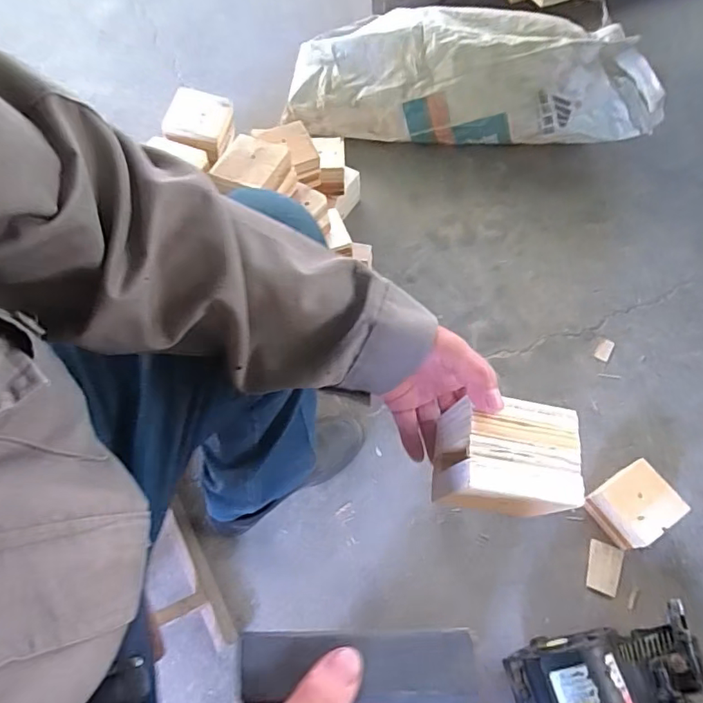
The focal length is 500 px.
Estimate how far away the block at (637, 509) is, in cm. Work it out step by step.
Edges: (605, 534), (667, 481)
Actual size: about 12.3 cm
Size in the image = sqrt((667 - 605)^2 + (534 - 481)^2) = 82 px
Distance from the camera = focal length * actual size / size in the image = 500 * 12.3 / 82 = 75.0 cm
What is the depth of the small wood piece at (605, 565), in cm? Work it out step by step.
Edges: (608, 543), (599, 593)
Actual size: about 7.7 cm
Size in the image = sqrt((608 - 599)^2 + (593 - 543)^2) = 51 px
Distance from the camera = focal length * actual size / size in the image = 500 * 7.7 / 51 = 75.5 cm
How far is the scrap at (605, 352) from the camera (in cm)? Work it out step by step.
Edges: (609, 339), (598, 360)
Actual size: about 4.4 cm
Size in the image = sqrt((609 - 598)^2 + (360 - 339)^2) = 24 px
Distance from the camera = focal length * actual size / size in the image = 500 * 4.4 / 24 = 91.7 cm
